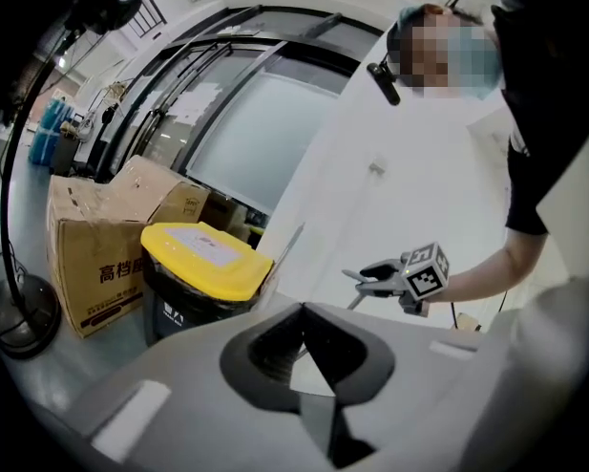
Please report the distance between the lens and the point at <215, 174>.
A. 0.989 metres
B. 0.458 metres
A.
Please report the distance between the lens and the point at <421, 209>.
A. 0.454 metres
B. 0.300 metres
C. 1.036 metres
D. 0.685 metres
D.
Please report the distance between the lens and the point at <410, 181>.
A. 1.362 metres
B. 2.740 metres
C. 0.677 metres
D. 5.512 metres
C.
